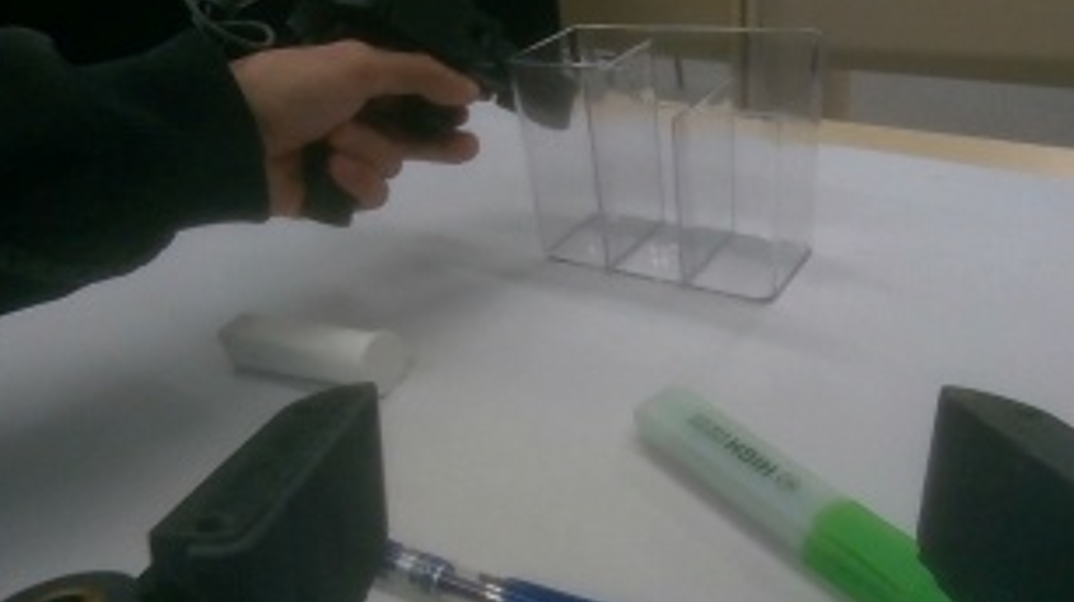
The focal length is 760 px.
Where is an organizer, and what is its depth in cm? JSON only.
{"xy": [669, 113], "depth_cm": 30.8}
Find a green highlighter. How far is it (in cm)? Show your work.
Pixel: (848, 544)
Endpoints: (778, 536), (819, 480)
Span in the image = √((819 - 778)² + (536 - 480)²) = 69 px
Real span ≈ 2.1 cm
Distance from the camera = focal length · real span / span in the image = 760 · 2.1 / 69 = 23.1 cm
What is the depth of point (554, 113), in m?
0.340
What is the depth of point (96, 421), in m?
0.330
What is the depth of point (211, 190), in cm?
30.1
